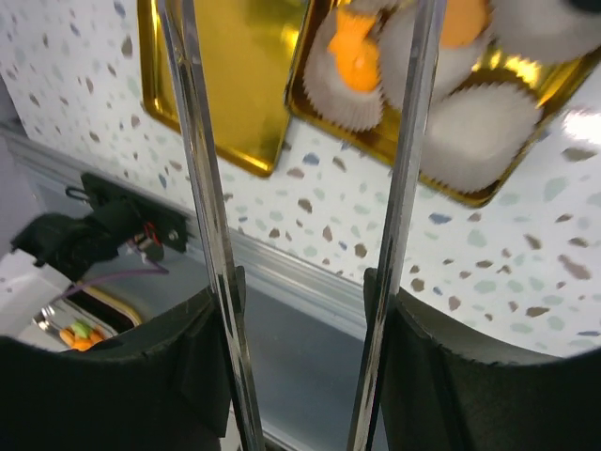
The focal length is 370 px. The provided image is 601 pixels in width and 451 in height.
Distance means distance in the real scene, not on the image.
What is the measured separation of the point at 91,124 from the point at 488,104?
0.495m

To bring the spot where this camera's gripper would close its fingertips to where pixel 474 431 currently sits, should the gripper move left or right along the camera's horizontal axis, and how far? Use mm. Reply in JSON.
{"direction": "right", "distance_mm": 28}

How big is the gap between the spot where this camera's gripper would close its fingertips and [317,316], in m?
0.362

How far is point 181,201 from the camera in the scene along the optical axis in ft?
1.655

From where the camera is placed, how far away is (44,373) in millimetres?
39

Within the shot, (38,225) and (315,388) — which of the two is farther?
(315,388)

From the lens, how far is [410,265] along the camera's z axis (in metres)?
0.384

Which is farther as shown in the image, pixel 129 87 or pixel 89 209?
pixel 89 209

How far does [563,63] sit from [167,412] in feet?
0.869

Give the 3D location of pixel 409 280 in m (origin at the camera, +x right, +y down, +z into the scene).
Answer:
(0.109, 0.053, 0.396)

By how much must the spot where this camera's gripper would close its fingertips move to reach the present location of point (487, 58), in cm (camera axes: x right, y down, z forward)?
(11.4, -12.6, 7.9)

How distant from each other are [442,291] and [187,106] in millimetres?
358

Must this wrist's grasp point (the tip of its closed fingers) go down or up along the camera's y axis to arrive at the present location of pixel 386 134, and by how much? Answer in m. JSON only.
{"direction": "up", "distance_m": 0.094}

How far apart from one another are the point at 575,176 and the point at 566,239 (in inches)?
2.21

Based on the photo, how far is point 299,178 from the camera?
0.387 m

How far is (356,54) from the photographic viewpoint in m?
0.267

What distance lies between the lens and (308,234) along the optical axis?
427mm

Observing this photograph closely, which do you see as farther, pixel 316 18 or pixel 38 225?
pixel 38 225

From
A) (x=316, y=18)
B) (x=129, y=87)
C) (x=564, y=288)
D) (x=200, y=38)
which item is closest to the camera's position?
(x=316, y=18)

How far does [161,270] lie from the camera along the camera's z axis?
629mm

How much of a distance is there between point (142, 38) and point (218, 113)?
10.0 cm

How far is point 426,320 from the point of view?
0.295 ft

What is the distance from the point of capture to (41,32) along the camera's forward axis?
44.4cm

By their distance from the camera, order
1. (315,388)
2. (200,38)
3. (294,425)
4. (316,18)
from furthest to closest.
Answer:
(294,425) > (315,388) > (200,38) > (316,18)

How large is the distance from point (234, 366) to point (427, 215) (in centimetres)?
27.5

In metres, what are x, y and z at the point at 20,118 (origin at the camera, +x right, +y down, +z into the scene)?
(-0.456, -0.178, 0.579)

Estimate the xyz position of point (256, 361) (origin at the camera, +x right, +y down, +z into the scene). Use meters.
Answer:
(-0.091, 0.231, 0.655)
